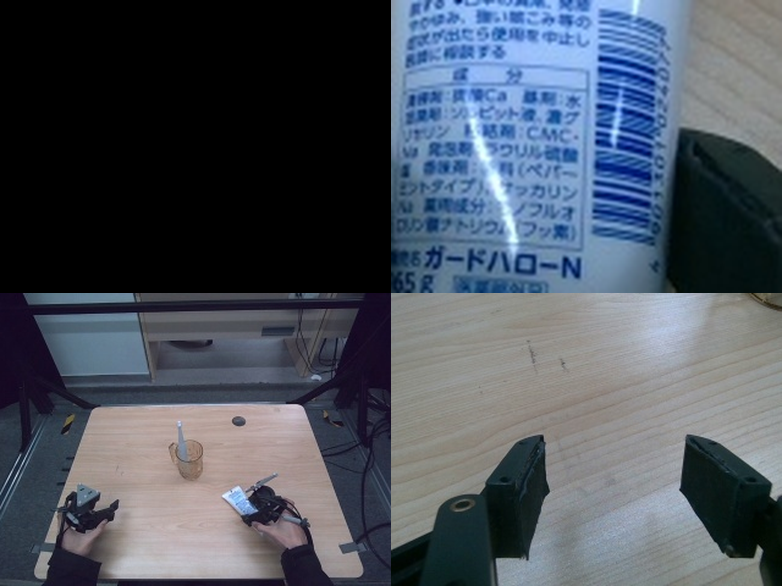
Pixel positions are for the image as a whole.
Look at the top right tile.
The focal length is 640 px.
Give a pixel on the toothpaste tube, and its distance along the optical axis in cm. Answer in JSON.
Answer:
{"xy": [531, 122], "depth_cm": 8.4}

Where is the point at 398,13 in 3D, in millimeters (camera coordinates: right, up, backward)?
(-26, 18, -85)

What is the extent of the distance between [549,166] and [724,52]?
5.2 cm

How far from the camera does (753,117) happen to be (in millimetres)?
121

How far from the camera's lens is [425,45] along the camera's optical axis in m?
0.08

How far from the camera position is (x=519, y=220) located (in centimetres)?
7.7

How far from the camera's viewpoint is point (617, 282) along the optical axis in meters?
0.08

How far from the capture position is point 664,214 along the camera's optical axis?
88 mm

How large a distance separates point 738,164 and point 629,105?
16mm

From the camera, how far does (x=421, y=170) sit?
79mm

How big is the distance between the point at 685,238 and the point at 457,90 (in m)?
0.04

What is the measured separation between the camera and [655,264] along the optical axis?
86 mm

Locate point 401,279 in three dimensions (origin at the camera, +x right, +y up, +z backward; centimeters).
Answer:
(-2.3, -1.7, -7.9)

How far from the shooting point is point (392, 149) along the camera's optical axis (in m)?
0.08

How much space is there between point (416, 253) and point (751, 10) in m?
0.08
